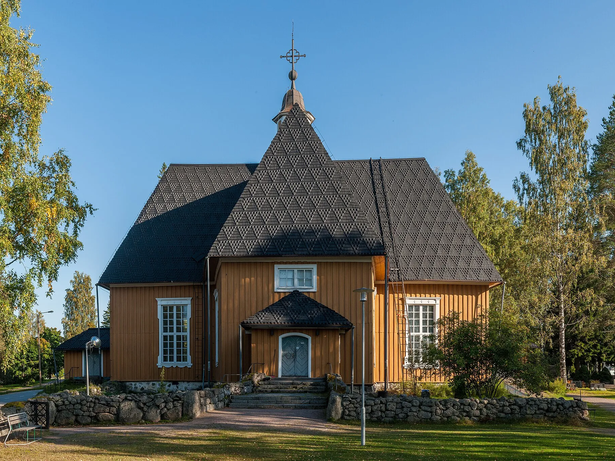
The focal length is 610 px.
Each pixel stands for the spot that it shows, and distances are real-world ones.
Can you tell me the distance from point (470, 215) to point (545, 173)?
17.0 ft

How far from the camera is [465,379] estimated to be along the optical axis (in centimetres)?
1692

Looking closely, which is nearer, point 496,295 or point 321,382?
point 321,382

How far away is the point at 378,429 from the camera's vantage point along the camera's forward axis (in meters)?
13.9

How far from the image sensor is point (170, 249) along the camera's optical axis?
25158mm

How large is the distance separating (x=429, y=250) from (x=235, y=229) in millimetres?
7956

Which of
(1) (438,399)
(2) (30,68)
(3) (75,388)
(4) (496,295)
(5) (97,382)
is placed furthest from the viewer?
(4) (496,295)

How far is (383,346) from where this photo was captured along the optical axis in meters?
22.9

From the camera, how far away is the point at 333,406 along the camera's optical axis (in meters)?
14.8

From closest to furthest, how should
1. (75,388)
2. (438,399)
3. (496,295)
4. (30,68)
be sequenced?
(438,399), (30,68), (75,388), (496,295)

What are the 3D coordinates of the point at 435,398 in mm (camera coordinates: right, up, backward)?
(3894, -5106, -18718)

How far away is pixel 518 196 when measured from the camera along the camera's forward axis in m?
34.8

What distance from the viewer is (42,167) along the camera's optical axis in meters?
18.0

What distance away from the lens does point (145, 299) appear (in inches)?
958

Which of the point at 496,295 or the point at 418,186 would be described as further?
the point at 496,295

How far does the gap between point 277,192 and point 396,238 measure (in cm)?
568

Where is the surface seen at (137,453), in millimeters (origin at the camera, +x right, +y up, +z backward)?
(-3086, -4050, -11019)

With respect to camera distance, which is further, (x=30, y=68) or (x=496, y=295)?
(x=496, y=295)

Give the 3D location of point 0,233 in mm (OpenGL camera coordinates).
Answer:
(-8083, -89, -15898)

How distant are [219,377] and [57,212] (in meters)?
8.10

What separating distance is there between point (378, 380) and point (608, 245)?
17.8 meters

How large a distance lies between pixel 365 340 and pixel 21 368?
35.4 metres

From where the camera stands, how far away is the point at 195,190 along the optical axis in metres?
27.4
